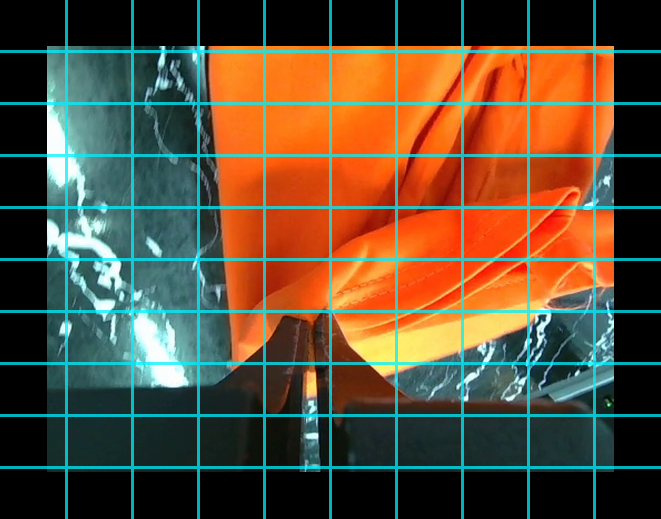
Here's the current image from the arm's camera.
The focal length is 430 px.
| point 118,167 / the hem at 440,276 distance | 127 mm |
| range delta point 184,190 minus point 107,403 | 143 mm |
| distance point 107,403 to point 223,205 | 151 mm |
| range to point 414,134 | 181 mm |
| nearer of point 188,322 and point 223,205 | Point 223,205 |
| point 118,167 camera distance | 160 mm |
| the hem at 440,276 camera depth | 163 mm |
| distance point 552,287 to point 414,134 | 84 mm |
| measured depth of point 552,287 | 176 mm |
